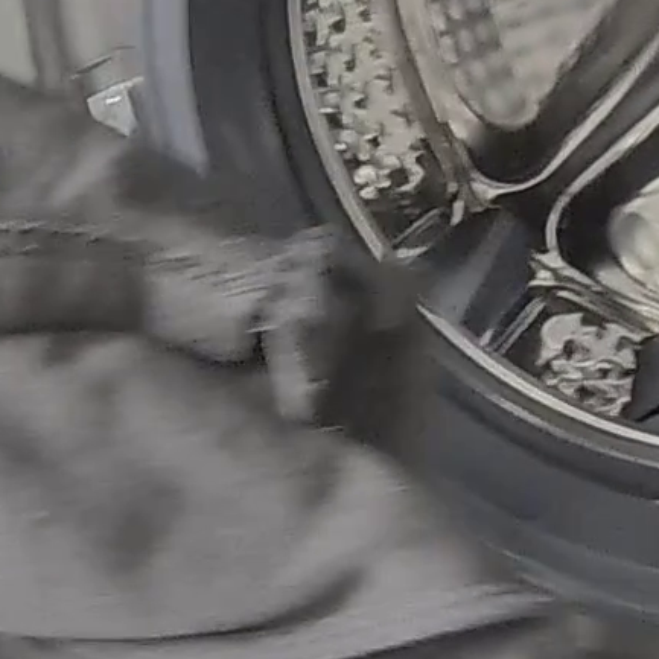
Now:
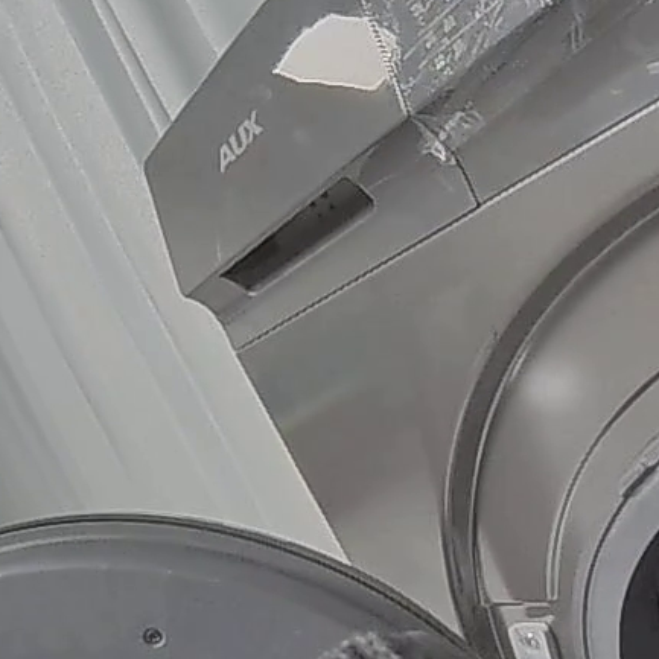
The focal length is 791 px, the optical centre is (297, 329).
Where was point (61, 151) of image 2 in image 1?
out of view
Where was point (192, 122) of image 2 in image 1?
out of view
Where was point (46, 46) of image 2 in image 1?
out of view
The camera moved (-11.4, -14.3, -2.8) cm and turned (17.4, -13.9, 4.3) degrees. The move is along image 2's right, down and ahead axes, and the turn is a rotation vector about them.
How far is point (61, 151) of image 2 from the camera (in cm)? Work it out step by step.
Match in image 1: out of view, so can't triangulate
Depth by eye ~ 162.6 cm
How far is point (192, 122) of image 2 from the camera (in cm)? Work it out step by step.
Match in image 1: out of view, so can't triangulate
Depth by eye ~ 40.5 cm
